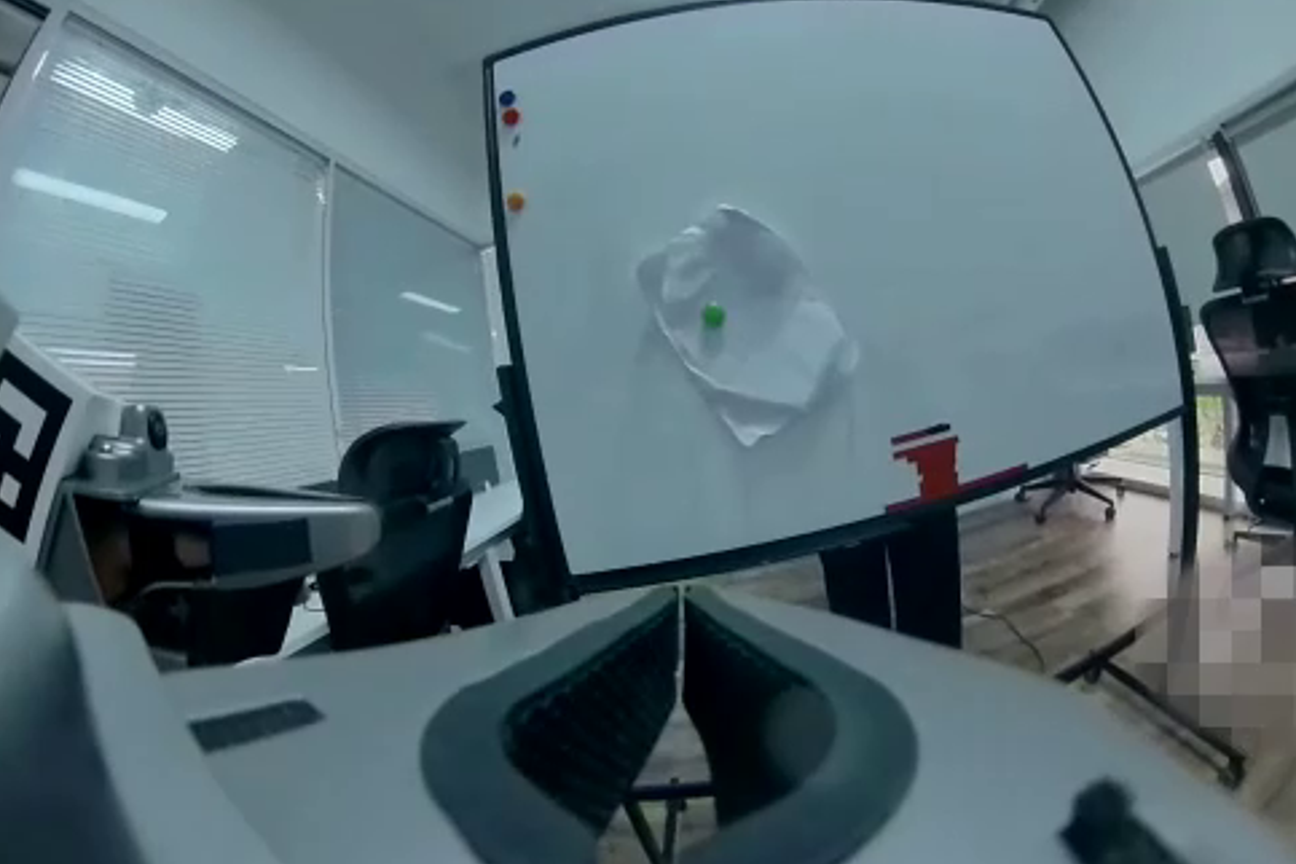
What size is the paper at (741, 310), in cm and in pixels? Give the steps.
Actual size ≈ 29.3 cm
Endpoints: (686, 228), (807, 409)
Apparent size = √((807 − 686)² + (409 − 228)²) = 218 px
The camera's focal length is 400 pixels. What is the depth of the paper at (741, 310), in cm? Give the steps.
Distance from the camera = focal length × actual size ÷ apparent size = 400 × 29.3 ÷ 218 = 53.8 cm
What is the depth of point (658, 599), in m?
0.10
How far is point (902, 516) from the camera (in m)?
0.51
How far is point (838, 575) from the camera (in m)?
1.11
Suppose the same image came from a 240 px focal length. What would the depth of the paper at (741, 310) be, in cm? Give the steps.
Distance from the camera = focal length × actual size ÷ apparent size = 240 × 29.3 ÷ 218 = 32.3 cm
